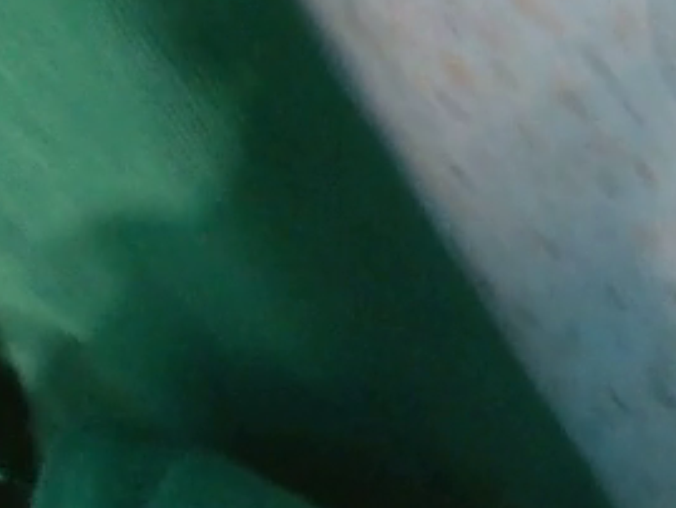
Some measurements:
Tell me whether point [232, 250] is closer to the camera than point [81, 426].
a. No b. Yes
b.
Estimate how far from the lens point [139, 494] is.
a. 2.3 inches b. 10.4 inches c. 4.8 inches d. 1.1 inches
c.
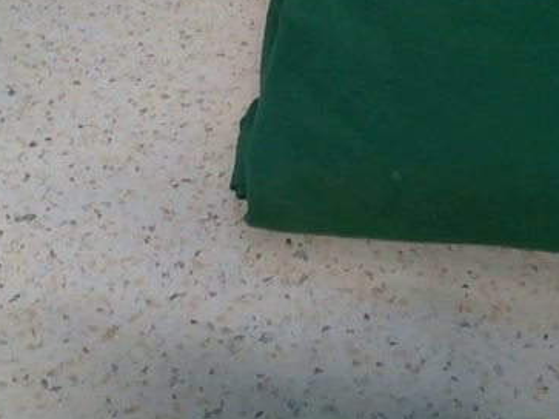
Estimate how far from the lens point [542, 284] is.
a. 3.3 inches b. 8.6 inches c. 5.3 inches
b.
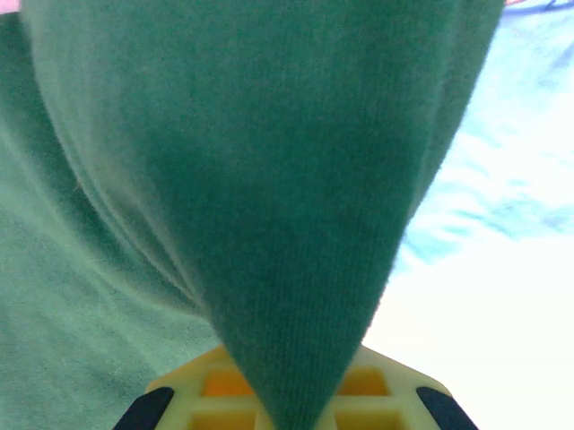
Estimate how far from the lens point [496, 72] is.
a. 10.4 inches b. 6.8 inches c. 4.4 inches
a.
